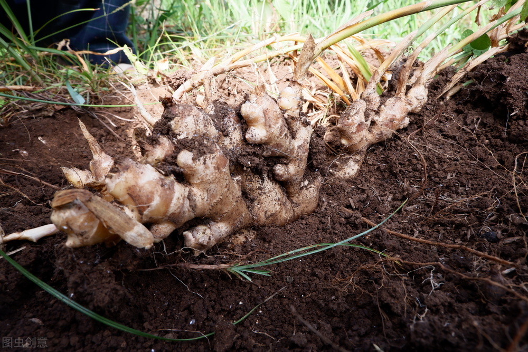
Prompt: Tell me the distance from the viewpoint to the fresh ginger root located at (x=222, y=166).
Response: About 23.3 centimeters

Prompt: Let me check the distance from the green grass blade located at (x=295, y=256) to the fresh ginger root located at (x=222, y=166).
Response: About 7.1 centimeters

Prompt: What's the distance between pixel (x=416, y=145) and pixel (x=218, y=199)?
Response: About 17.8 centimeters

Prompt: distance camera the green grass blade located at (x=295, y=256)
Response: About 22.2 centimeters

Prompt: pixel (x=218, y=199) further than 14 centimeters from cam
Write 1 for yes and 0 for no.
Response: 1

Prompt: What's the z-distance of pixel (x=416, y=145) from the camera?
Response: About 31.2 centimeters

